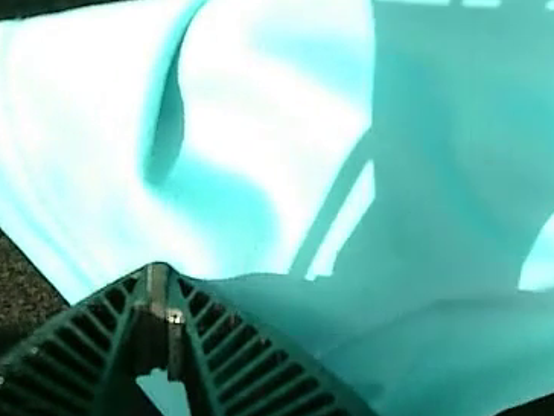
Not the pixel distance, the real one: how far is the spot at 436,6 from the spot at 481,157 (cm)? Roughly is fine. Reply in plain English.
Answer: It comes to 3 cm.
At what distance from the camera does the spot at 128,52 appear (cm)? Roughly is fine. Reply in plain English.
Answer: Somewhere near 11 cm.
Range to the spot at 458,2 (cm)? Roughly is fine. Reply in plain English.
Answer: Depth: 12 cm.
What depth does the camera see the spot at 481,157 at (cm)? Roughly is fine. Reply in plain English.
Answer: About 13 cm.
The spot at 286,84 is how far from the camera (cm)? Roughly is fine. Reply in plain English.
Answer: 12 cm or so.
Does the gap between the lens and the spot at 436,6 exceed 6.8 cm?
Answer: Yes
